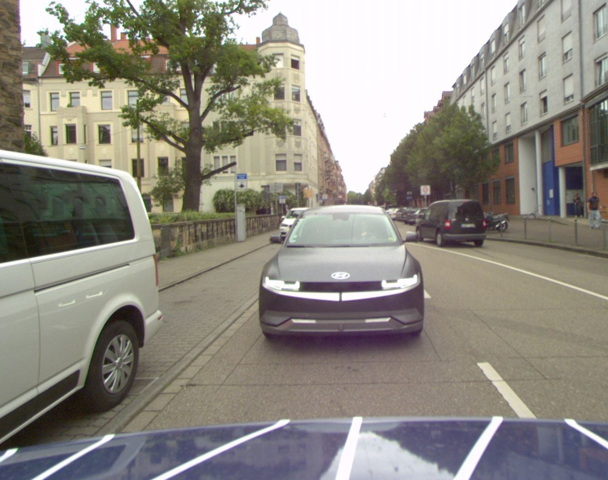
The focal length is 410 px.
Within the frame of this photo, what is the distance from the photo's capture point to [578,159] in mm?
23793

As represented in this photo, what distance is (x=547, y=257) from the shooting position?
12306 millimetres

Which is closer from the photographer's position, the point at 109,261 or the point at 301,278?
the point at 109,261

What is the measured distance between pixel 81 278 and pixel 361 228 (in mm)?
3881

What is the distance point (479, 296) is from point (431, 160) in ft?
121

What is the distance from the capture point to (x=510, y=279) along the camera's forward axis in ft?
29.6

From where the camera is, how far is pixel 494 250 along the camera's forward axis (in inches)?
583

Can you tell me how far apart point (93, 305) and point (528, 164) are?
1467 inches

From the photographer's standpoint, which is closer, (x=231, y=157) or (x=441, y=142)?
(x=441, y=142)

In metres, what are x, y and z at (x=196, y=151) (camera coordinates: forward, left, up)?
(27.86, 6.74, 5.86)

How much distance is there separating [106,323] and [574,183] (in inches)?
1275

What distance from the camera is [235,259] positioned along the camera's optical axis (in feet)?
45.6

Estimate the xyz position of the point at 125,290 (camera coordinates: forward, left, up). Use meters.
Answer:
(3.79, 1.46, -0.41)

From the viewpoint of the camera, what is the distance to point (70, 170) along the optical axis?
4666 centimetres

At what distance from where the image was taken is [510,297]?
7.22 metres

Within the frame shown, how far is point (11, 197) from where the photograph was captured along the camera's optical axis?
2721mm

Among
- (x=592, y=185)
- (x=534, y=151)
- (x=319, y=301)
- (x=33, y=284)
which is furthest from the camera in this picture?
(x=534, y=151)

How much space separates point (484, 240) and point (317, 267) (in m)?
11.2

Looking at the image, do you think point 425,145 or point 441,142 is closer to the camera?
point 441,142

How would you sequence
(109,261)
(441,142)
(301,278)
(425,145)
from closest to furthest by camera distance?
1. (109,261)
2. (301,278)
3. (441,142)
4. (425,145)

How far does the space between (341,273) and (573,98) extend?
2775cm

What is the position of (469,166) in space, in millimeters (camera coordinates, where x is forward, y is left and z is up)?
(33784, -14519, 6326)

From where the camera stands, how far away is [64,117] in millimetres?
45134
